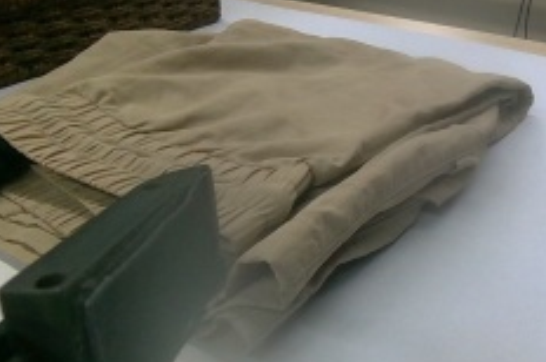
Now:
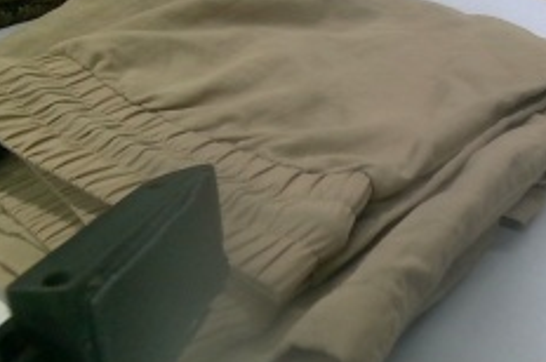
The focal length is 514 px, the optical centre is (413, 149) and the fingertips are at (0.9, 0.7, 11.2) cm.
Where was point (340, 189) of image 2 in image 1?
[286, 174]
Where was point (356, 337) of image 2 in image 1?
[282, 250]
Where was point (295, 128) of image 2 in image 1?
[258, 141]
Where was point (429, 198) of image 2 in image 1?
[353, 177]
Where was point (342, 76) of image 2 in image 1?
[302, 106]
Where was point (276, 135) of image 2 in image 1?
[243, 146]
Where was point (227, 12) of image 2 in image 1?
[209, 60]
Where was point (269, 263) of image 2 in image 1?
[228, 222]
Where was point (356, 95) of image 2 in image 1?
[312, 119]
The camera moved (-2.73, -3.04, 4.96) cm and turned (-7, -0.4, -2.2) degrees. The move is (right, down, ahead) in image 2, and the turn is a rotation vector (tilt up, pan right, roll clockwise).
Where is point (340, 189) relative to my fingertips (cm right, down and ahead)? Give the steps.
Same point in image 1: (286, 174)
Lens distortion: small
With the camera's turn undone = (286, 174) rotated by (7, 0.4, 2.2) degrees = (290, 106)
Disparity in y = 106 − 189 = -83 px
Pixels from centre = 106 − 149 = -43 px
Depth = (focal length × move down − pixels from centre × move ahead) / disparity = (514 × (-3.04) − (-43) × 4.96) / (-83) = (-1562.56 − (-213.28)) / (-83) = -1349.28 / (-83) = 16.3 cm
Right of the camera = (x − centre x) × depth / focal length = (340 − 413) × 16.3 / 514 = -2.3 cm
Down from the camera = (y − centre y) × depth / focal length = (189 − 149) × 16.3 / 514 = 1.3 cm
From the fingertips = (right, down, depth) − fingertips = (-2.3, 1.3, 16.3) − (0.9, 0.7, 11.2) = (-3.2, 0.6, 5.1) cm
If I closed now, would that point be between the fingertips? no
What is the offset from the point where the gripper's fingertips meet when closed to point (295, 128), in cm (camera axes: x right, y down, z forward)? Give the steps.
Same point in image 1: (258, 141)
Lens distortion: small
With the camera's turn undone = (258, 141) rotated by (7, 0.4, 2.2) degrees = (262, 72)
Disparity in y = 72 − 128 = -56 px
Pixels from centre = 72 − 149 = -77 px
Depth = (focal length × move down − pixels from centre × move ahead) / disparity = (514 × (-3.04) − (-77) × 4.96) / (-56) = (-1562.56 − (-381.92)) / (-56) = -1180.64 / (-56) = 21.1 cm
Right of the camera = (x − centre x) × depth / focal length = (295 − 413) × 21.1 / 514 = -4.8 cm
Down from the camera = (y − centre y) × depth / focal length = (128 − 149) × 21.1 / 514 = -0.9 cm
From the fingertips = (right, down, depth) − fingertips = (-4.8, -0.9, 21.1) − (0.9, 0.7, 11.2) = (-5.7, -1.6, 9.9) cm
If I closed now, would that point be between the fingertips? no
